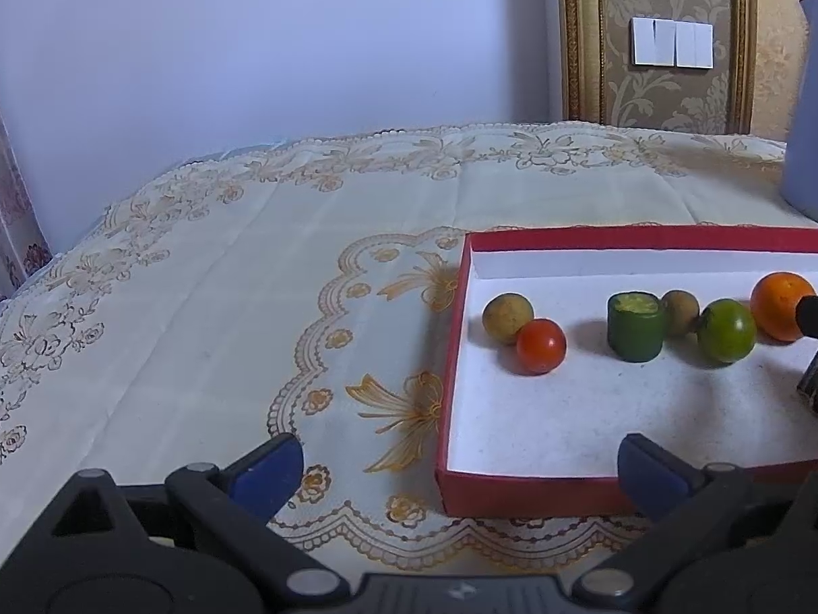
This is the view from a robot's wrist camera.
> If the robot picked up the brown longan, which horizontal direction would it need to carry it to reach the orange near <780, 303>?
Right
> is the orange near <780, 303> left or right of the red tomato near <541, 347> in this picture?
Right
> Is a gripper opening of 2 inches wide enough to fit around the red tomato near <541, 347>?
Yes
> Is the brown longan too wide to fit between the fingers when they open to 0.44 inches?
Yes
